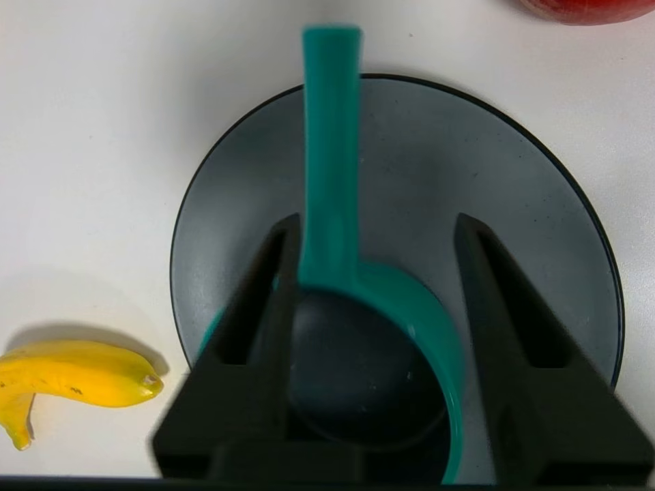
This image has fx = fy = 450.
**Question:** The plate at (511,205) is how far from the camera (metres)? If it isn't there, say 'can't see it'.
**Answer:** 0.196 m

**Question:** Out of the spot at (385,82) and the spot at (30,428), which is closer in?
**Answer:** the spot at (385,82)

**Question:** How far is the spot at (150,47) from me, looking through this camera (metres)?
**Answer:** 0.278 m

